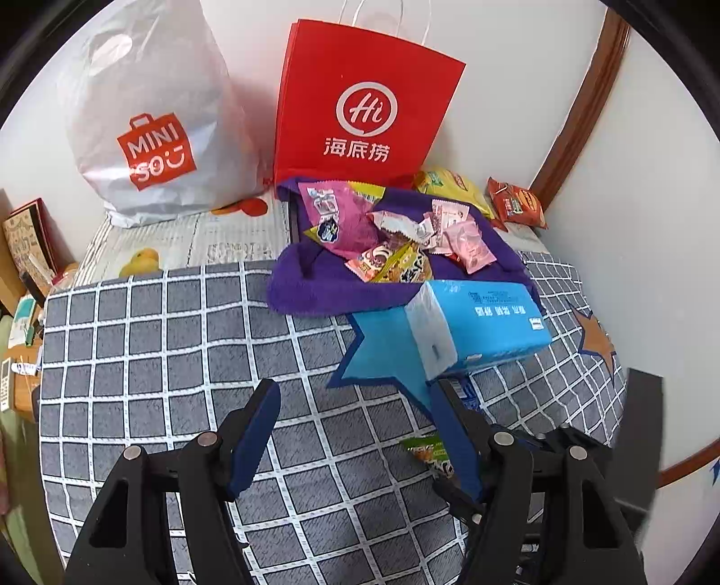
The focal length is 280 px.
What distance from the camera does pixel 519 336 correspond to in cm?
24.8

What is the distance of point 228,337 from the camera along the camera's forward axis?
0.231 m

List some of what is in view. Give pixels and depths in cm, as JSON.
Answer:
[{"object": "purple towel", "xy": [314, 287], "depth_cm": 24.7}]

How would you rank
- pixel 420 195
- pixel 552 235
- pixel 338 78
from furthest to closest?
1. pixel 552 235
2. pixel 420 195
3. pixel 338 78

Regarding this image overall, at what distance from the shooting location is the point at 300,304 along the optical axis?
255mm

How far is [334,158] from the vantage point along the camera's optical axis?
0.353m

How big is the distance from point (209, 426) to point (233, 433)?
144 mm

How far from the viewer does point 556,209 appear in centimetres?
59.1

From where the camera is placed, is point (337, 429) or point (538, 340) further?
point (538, 340)

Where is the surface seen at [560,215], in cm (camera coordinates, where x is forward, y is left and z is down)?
(58.5, -57.8, -27.2)

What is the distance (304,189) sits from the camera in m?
0.291

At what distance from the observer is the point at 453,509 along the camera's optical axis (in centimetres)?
14.2

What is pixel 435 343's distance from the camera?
0.250 meters

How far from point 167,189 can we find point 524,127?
0.737m

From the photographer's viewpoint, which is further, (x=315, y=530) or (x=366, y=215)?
(x=366, y=215)

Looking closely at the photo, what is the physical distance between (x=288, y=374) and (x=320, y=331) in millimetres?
53

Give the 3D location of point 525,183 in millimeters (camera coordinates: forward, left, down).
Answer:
(613, -482, -364)

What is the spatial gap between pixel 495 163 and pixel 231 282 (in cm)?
64.4
